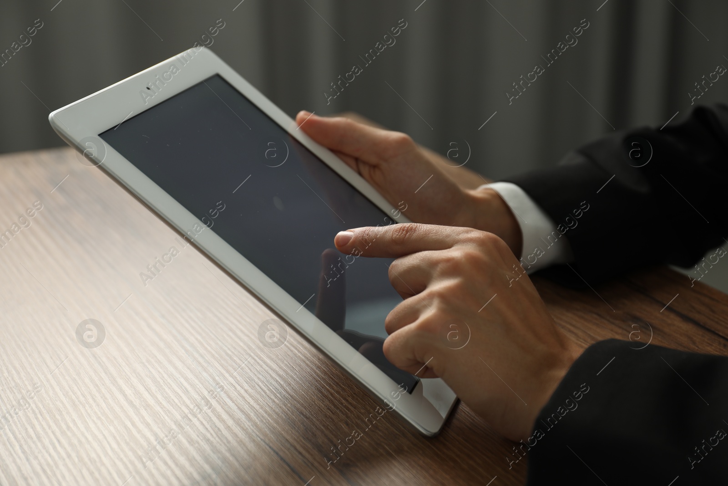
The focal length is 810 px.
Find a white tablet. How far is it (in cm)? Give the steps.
Location: (255, 207)
Edge pixels: (124, 79), (453, 403)
Size in pixels = sqrt((453 - 124)**2 + (403 - 79)**2) = 462 px
Real size ~ 22.5 cm
Distance = focal length * real size / size in pixels = 810 * 22.5 / 462 = 39.4 cm
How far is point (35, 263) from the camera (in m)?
0.475
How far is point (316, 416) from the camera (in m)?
0.371
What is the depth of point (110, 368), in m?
0.393
